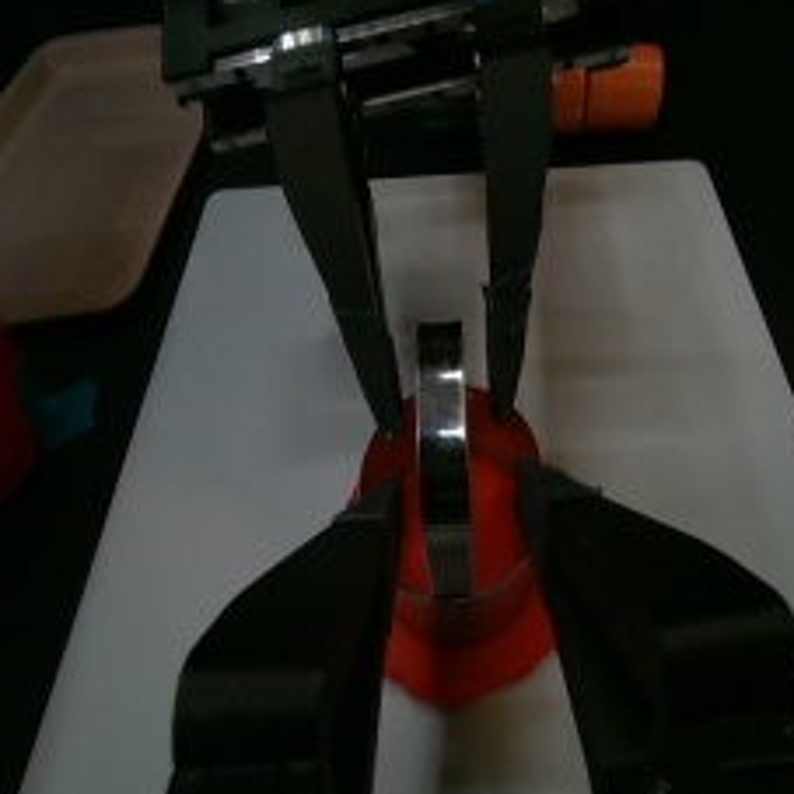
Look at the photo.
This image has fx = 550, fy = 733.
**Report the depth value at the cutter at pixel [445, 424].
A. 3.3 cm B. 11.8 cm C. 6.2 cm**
B.

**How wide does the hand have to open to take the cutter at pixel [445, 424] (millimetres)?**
11 mm

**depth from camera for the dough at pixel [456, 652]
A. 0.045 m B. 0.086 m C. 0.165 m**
C.

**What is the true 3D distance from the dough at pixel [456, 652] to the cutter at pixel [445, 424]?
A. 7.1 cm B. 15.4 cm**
A.

